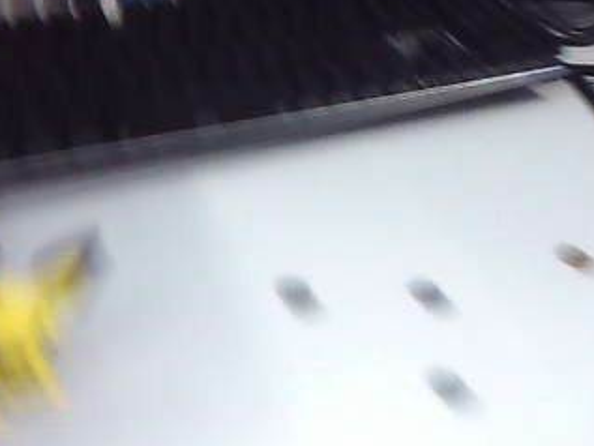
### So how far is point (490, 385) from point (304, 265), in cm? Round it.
12 cm

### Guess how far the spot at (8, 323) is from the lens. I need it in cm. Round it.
33 cm

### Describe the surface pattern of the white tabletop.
plain, no pattern

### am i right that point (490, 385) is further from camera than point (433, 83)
No

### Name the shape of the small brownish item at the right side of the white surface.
roundish, like an oval

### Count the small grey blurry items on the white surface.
There are three small grey items.

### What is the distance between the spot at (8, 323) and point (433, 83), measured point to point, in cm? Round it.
34 cm

